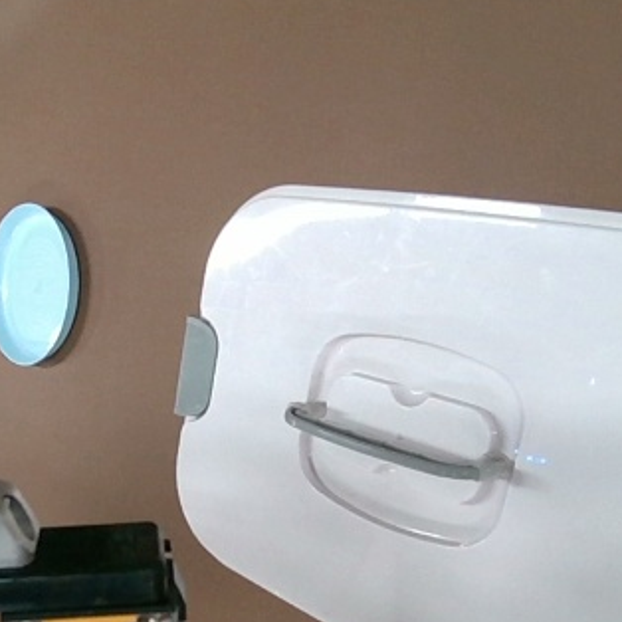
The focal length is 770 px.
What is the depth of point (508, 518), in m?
0.36
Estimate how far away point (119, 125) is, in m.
0.79
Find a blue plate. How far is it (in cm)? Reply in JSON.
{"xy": [32, 264], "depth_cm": 89.7}
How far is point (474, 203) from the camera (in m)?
0.36
